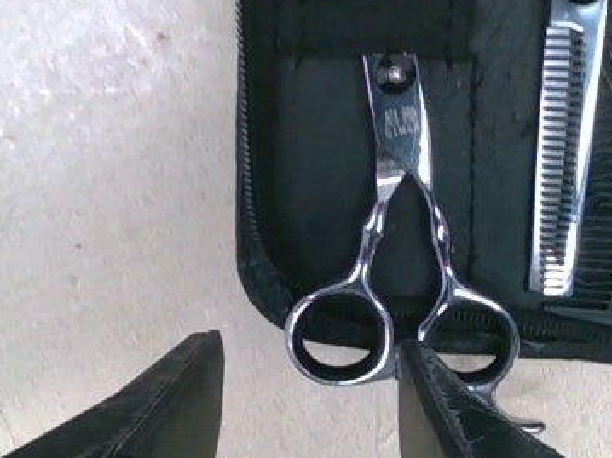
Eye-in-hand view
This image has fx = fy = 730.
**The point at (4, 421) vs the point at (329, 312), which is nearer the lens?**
the point at (329, 312)

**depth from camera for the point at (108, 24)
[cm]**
roughly 16.8 cm

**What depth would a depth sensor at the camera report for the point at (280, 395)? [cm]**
roughly 20.0 cm

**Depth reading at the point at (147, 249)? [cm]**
roughly 18.7 cm

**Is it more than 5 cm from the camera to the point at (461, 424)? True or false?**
true

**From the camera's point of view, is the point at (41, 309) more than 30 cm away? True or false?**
false

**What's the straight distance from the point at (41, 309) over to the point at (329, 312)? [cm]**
roughly 7.7 cm

